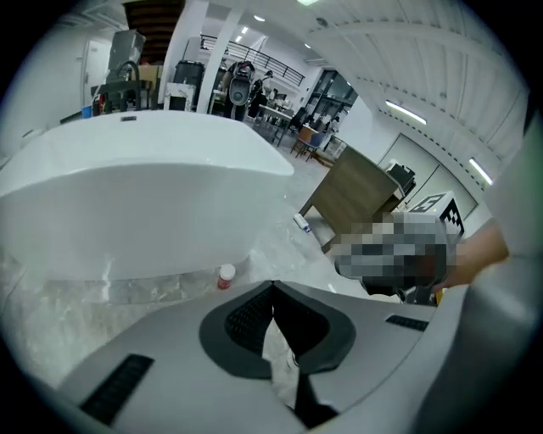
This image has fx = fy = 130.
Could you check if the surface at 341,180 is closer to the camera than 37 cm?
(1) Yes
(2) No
(2) No
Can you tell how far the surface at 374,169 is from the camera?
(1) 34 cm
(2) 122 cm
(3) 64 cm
(3) 64 cm
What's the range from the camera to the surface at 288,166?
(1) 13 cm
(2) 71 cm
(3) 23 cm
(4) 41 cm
(4) 41 cm
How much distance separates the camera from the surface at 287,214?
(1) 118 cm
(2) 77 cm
(1) 118 cm
